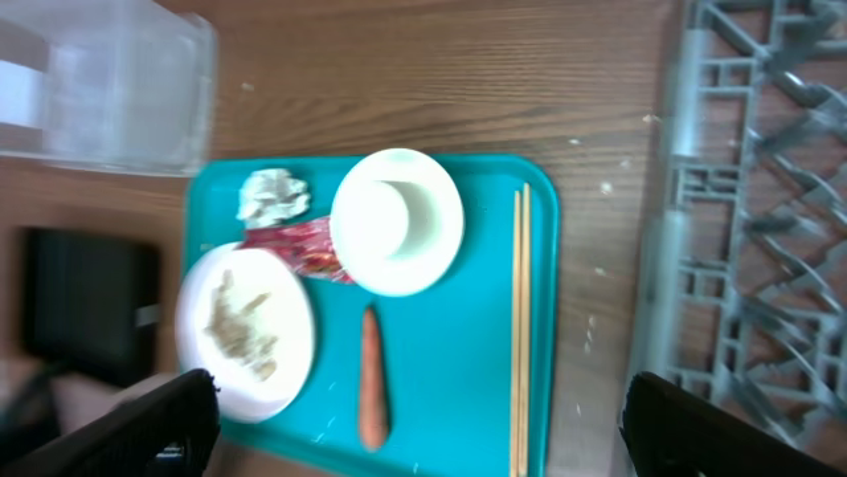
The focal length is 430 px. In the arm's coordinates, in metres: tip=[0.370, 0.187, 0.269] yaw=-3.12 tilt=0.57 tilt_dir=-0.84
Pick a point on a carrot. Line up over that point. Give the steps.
Carrot: at (372, 386)
Going straight down, the gripper lands at: (550, 281)
Error right in the image ≈ -0.154 m
Error up in the image ≈ -0.103 m
Image right, in the arm's axes = (cos(yaw), sin(yaw)) = (cos(-3.12), sin(-3.12)) = (-1.000, -0.022)
Image up, in the arm's axes = (-sin(yaw), cos(yaw)) = (0.022, -1.000)
Move = error right · image right + error up · image up = -0.154 · (-1.000, -0.022) + (-0.103) · (0.022, -1.000) = (0.152, 0.106) m
New position = tip + move = (0.370, 0.187) + (0.152, 0.106) = (0.522, 0.293) m
Distance to move = √(0.152² + 0.106²) = 0.185 m
Lined up before the move (within 0.02 m)? 0.185 ≥ 0.02, so no
